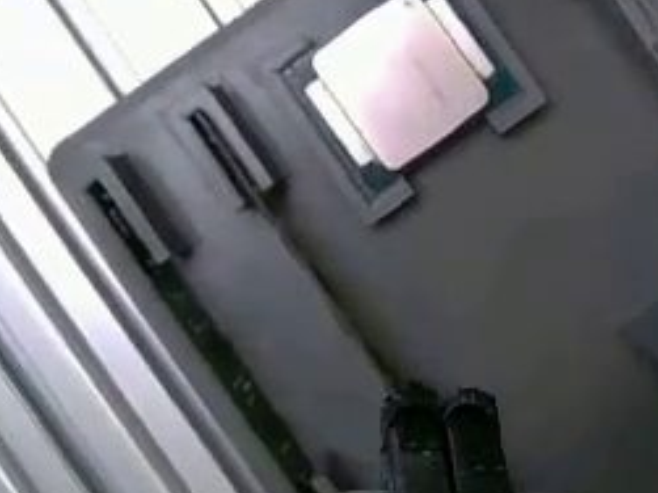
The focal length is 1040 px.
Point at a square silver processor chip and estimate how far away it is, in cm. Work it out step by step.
Pixel: (402, 74)
Edge pixels: (331, 132), (468, 30)
Size in the image = √((468 − 331)² + (132 − 30)²) = 171 px
True size ≈ 4.9 cm
Depth = focal length × true size ÷ size in the image = 1040 × 4.9 ÷ 171 = 29.8 cm
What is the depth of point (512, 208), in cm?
30.9
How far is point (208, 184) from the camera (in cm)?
31.3
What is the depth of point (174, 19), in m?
0.32
